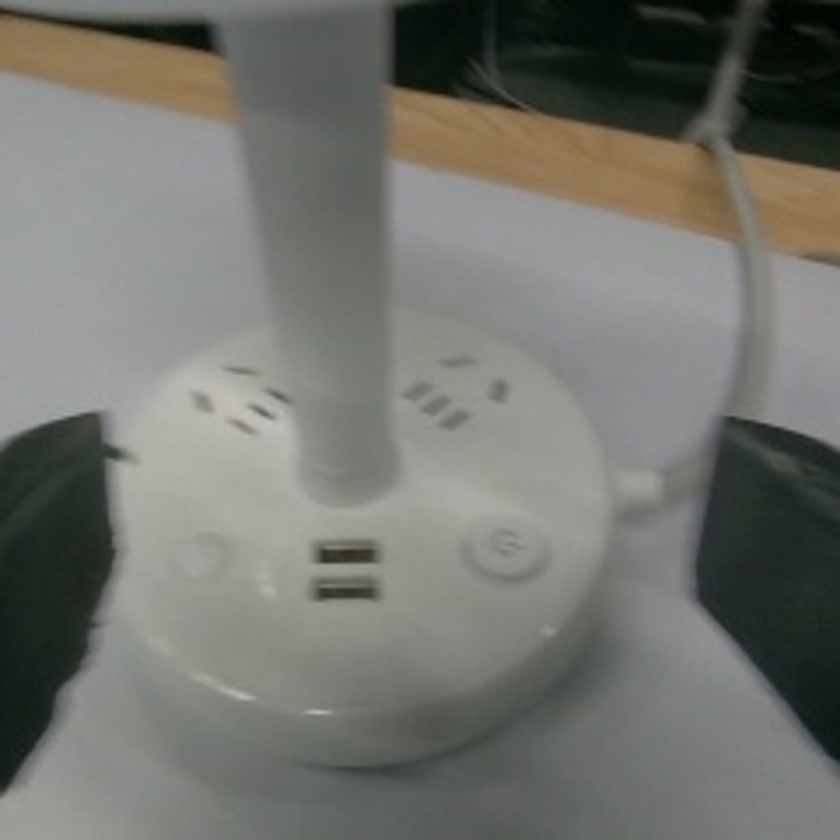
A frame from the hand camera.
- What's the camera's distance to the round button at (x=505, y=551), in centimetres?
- 15.4 cm.
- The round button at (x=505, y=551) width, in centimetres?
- 1.7 cm.
